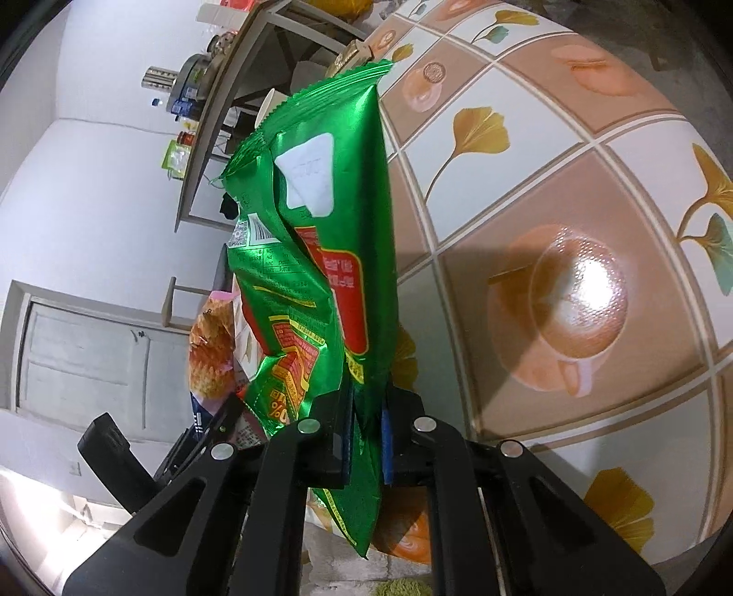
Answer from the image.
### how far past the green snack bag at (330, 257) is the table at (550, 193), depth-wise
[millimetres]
Roughly 24 mm.

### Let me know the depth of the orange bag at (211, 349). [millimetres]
Roughly 221 mm.

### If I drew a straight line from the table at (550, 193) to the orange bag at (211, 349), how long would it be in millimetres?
Roughly 262 mm.

